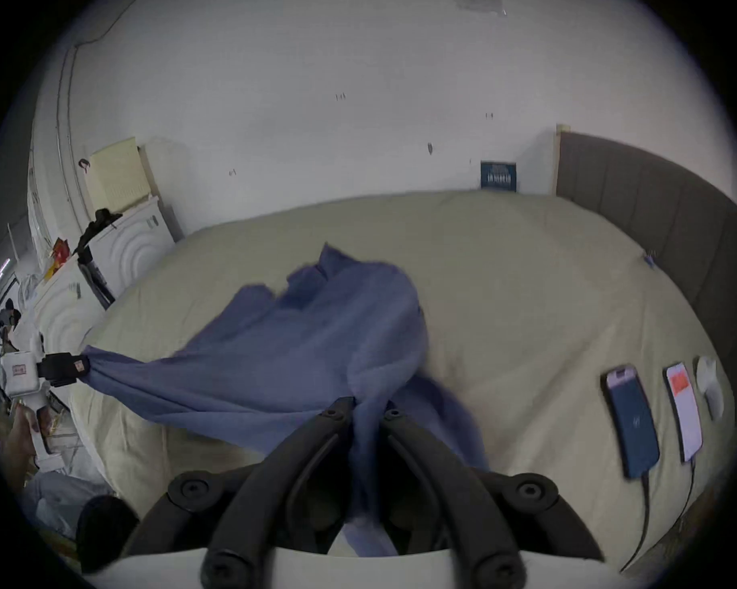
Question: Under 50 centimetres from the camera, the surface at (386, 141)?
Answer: No

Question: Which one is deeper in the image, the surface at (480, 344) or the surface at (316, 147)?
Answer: surface at (316, 147)

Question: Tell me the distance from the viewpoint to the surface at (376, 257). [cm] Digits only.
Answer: 45.5

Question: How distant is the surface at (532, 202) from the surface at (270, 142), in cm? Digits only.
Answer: 112.0

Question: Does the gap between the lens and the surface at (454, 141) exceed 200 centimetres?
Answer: No

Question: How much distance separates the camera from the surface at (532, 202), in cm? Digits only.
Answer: 63.7

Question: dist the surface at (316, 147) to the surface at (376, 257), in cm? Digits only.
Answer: 74.3

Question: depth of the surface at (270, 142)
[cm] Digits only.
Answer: 84.5

